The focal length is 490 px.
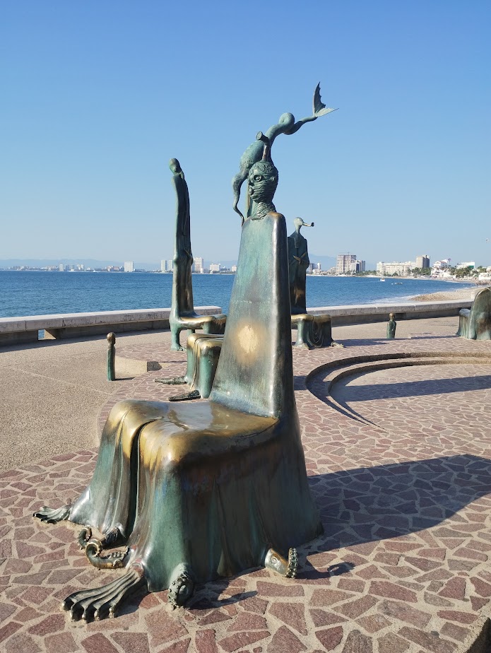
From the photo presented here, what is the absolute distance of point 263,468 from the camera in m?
3.00

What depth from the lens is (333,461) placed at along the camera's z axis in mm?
4652

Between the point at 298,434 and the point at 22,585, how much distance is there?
1.86 m

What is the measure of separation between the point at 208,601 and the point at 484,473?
3.10m

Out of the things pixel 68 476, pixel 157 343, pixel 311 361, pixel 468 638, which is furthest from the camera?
pixel 157 343

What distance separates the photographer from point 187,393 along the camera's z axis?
6.74 m

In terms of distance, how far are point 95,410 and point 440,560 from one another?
469 cm

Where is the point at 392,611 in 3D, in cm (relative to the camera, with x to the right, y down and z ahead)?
(77, 149, 253)

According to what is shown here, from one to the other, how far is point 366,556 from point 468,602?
624 millimetres

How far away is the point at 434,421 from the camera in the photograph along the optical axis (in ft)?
20.3

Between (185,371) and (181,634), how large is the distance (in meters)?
6.06

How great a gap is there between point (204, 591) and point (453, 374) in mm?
7901

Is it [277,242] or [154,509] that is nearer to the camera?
[154,509]

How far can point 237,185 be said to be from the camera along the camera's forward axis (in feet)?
24.2

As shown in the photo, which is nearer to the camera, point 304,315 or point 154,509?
point 154,509

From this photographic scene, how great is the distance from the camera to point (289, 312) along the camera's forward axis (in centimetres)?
334

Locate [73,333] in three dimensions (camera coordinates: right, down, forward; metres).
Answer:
(-4.40, 0.17, 12.45)

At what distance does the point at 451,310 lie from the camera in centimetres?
2030

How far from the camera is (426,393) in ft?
25.4

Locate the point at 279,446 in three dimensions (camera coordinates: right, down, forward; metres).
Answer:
(0.22, 0.77, 3.11)

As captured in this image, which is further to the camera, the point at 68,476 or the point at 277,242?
the point at 68,476

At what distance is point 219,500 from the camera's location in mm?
2748

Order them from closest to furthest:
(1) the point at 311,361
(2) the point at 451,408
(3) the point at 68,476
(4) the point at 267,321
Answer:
(4) the point at 267,321, (3) the point at 68,476, (2) the point at 451,408, (1) the point at 311,361
